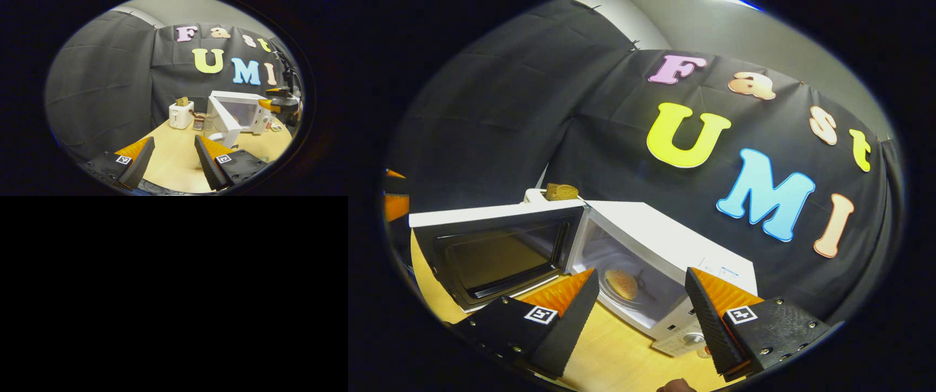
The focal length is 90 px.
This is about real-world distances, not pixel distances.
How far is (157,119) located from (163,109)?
193 millimetres

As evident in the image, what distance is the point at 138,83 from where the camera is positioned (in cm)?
78.6

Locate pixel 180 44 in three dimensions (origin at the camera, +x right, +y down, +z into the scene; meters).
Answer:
(0.079, -0.768, 0.852)

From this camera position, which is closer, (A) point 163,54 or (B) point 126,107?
(B) point 126,107

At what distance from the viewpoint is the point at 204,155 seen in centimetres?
8.0

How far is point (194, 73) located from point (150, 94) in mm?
552

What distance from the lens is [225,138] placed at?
0.15m

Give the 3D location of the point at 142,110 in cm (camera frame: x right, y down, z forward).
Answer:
(-33.2, 12.7, 85.9)

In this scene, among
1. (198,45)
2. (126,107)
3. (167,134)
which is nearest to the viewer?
(167,134)

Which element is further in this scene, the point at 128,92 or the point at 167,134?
the point at 128,92

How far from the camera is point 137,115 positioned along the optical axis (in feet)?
2.60

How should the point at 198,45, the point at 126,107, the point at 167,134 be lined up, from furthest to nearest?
the point at 198,45 > the point at 126,107 > the point at 167,134

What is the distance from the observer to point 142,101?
0.85 meters

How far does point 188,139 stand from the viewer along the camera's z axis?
458 mm

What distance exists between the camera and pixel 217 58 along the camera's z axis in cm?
76.2

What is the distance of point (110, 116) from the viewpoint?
0.54 meters

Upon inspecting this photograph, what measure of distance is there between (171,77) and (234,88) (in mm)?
710

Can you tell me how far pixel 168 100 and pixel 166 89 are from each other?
14.8 centimetres

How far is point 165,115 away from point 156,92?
1.046ft

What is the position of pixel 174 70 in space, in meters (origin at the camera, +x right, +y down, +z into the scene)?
(0.002, -0.359, 0.905)

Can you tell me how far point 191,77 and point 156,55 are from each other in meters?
0.51

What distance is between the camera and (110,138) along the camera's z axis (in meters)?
0.51

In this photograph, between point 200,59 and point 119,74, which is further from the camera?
point 200,59
